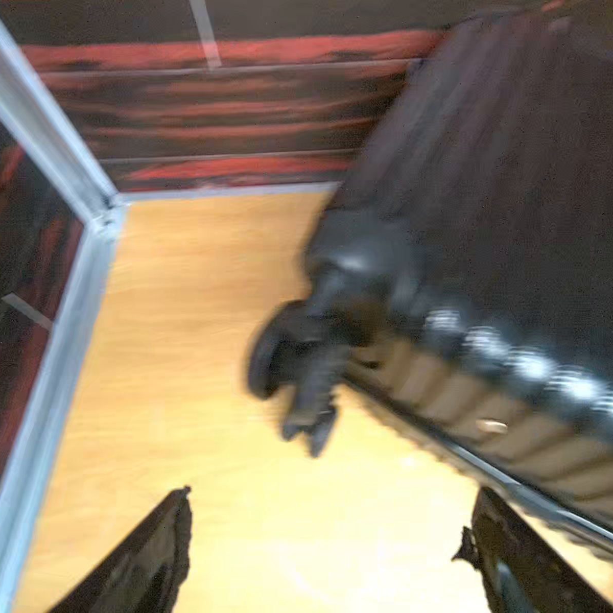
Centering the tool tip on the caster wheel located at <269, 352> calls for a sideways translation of 3 cm to the left.
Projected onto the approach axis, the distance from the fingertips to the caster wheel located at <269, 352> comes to 11 cm.
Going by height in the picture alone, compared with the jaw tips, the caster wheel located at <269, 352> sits higher.
